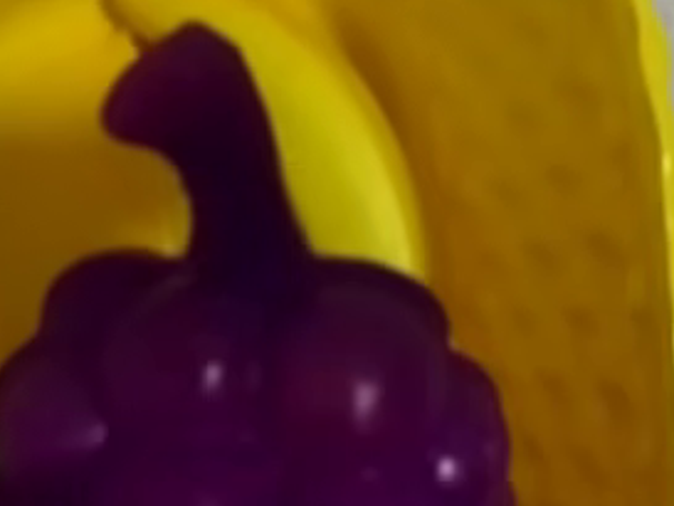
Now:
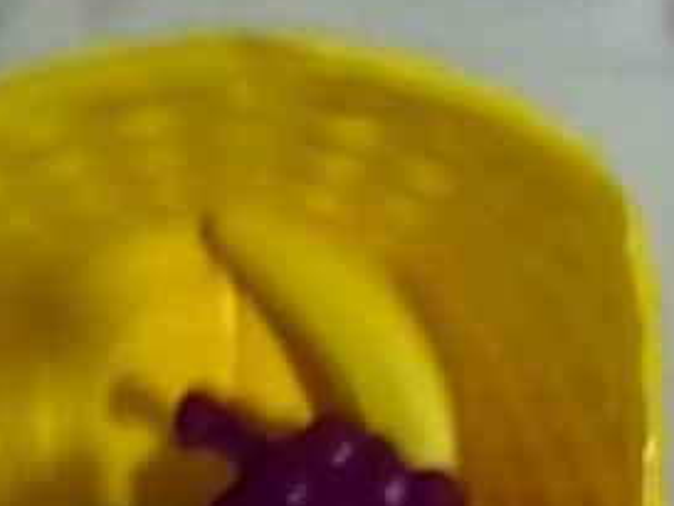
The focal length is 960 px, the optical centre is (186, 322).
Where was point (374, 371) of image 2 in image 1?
[324, 116]
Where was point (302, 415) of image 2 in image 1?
hidden
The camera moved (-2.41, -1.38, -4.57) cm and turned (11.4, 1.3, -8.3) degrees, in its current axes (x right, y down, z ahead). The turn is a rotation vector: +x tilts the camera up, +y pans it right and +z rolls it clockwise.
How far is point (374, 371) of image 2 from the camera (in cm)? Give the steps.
In image 1: (324, 116)
Lens distortion: small
With the camera's turn undone = (324, 116) rotated by (-11.4, -1.3, 8.3) degrees = (313, 330)
Parallax in x = 313 - 374 = -61 px
Pixels from centre = 313 - 186 = 127 px
Depth = (focal length * move right - pixels from centre * move ahead) / parallax = (960 * (-2.41) - 127 * (-4.57)) / (-61) = (-2313.6 - (-580.39)) / (-61) = -1733.21 / (-61) = 28.4 cm
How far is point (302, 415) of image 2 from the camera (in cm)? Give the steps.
In image 1: hidden, so can't triangulate
Estimated depth ~ 30.0 cm
